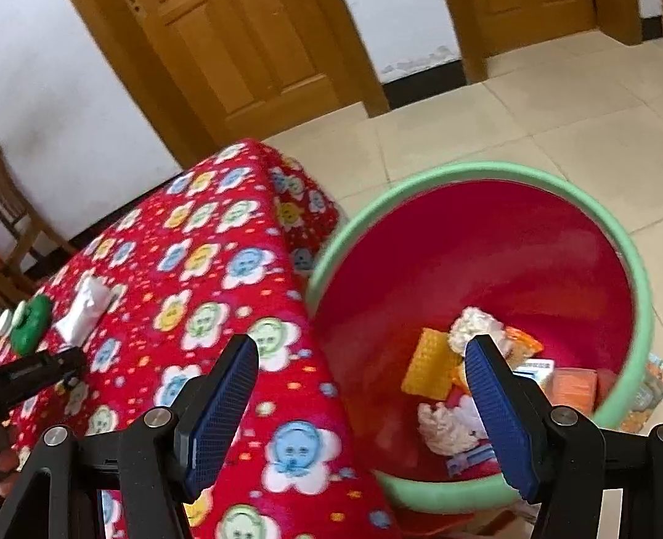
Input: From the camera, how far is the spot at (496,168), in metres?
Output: Looks like 0.262 metres.
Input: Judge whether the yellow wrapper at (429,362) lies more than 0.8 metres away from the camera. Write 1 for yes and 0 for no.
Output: 0
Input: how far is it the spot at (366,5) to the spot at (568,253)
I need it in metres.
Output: I get 1.299 metres.
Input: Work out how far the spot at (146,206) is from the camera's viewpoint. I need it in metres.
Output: That's 0.445 metres.
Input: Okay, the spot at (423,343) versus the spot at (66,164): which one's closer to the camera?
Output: I'd say the spot at (423,343).
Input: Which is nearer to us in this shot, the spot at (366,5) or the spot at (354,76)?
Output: I'd say the spot at (366,5).
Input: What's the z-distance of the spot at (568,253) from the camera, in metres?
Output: 0.257 metres from the camera.
